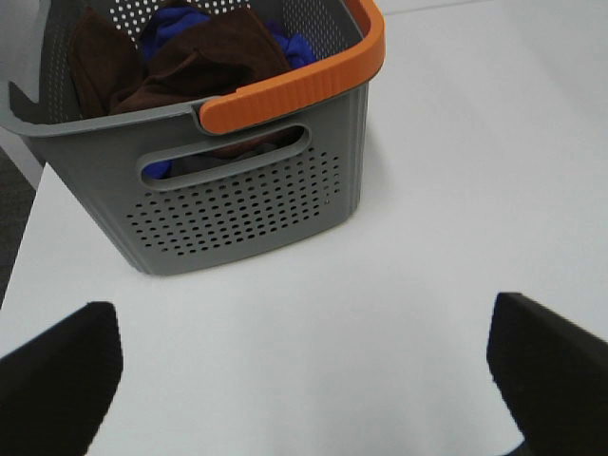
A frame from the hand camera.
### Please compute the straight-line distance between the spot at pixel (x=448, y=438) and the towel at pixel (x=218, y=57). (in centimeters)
38.4 cm

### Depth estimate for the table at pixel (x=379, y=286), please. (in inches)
15.9 in

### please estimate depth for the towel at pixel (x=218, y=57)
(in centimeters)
46.6 cm

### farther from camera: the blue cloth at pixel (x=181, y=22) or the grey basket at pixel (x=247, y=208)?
the blue cloth

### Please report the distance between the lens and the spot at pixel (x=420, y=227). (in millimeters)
439 mm

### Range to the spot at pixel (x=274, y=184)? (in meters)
0.362 m

